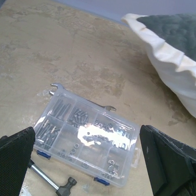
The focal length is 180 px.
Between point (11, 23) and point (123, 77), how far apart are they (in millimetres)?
344

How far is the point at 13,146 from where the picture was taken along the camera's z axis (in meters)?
0.108

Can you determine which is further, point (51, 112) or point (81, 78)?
point (81, 78)

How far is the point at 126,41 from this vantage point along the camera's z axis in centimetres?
57.6

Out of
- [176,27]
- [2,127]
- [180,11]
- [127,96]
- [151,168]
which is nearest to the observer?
[151,168]

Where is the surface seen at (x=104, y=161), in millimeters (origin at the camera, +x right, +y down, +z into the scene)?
(13, 129, 358)

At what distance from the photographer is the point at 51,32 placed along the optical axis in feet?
1.664

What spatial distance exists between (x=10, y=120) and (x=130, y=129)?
0.265 metres

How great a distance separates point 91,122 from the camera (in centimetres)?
39.7

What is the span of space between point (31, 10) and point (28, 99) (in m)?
0.305

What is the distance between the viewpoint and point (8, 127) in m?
0.354

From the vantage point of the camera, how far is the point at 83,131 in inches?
14.89

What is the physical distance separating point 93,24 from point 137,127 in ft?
1.199

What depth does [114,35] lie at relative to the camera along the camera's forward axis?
573 millimetres

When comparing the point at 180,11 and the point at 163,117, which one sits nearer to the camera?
the point at 163,117

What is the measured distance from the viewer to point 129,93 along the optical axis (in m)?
0.476

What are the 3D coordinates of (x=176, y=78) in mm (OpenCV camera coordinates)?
(180, -43, 396)

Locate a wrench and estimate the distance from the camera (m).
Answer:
(58, 87), 0.421 m
